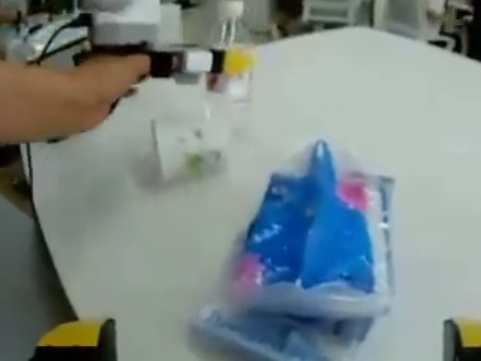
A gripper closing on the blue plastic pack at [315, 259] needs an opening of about 111mm.
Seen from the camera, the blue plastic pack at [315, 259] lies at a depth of 191mm.
